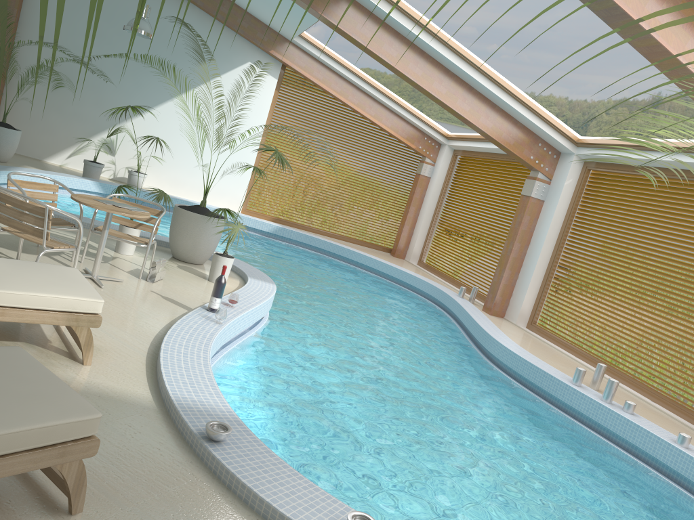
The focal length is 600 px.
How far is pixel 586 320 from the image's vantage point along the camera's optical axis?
9.49 meters

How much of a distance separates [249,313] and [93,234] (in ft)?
9.24

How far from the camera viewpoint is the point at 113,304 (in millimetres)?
5067

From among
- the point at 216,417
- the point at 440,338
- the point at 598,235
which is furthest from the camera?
the point at 598,235

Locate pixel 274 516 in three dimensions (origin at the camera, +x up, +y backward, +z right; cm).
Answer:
(-116, -271, -33)

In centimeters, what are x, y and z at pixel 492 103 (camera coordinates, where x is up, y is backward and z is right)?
(257, -983, 238)

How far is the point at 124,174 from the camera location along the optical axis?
13521 mm

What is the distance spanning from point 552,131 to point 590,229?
5.74 feet

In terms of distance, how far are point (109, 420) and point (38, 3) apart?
1218cm

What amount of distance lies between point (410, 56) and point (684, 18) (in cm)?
904

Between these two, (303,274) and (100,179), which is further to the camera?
(100,179)

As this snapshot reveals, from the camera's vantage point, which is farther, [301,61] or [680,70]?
[301,61]

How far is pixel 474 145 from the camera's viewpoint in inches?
529

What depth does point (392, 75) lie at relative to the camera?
822 inches

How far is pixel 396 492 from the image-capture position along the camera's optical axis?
3.89m

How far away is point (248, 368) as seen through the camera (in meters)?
5.27

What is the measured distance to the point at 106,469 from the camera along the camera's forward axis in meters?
2.75

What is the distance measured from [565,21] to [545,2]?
915 millimetres

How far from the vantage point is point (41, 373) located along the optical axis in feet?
8.27

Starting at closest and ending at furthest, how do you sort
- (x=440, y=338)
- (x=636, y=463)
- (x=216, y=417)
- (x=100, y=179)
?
(x=216, y=417) → (x=636, y=463) → (x=440, y=338) → (x=100, y=179)

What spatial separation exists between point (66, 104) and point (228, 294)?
8750 millimetres

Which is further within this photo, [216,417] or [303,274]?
[303,274]

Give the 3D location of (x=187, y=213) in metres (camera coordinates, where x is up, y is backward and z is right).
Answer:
(0.56, -7.27, -1.93)
